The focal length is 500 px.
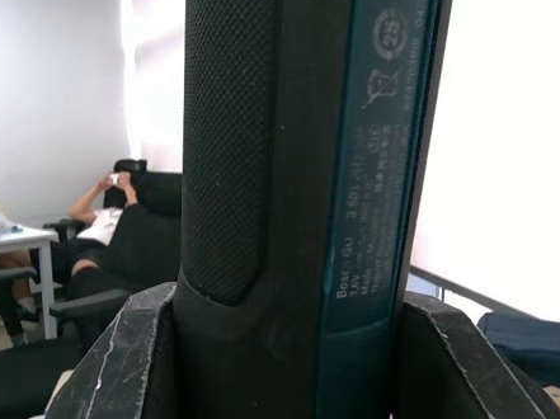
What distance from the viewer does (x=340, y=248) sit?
63 millimetres

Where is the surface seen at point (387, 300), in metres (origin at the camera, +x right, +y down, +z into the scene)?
(0.015, 0.013, 0.071)

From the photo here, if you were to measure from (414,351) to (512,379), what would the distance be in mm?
15

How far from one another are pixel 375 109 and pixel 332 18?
12mm

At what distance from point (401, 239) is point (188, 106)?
34mm

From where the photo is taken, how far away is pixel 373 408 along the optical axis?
77 mm

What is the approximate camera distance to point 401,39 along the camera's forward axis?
6.2cm

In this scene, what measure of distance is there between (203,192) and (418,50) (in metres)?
0.032

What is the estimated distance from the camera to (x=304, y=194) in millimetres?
61

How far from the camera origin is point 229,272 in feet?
0.215

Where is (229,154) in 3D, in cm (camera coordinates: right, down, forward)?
(-0.6, -0.7, 6.3)

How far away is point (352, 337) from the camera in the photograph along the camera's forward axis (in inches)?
2.71

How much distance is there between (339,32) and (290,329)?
0.037 meters

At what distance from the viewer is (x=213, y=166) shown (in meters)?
0.065

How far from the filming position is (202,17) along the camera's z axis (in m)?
0.065

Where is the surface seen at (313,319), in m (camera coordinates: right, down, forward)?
(0.004, 0.014, 0.065)

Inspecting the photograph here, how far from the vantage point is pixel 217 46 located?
63 mm
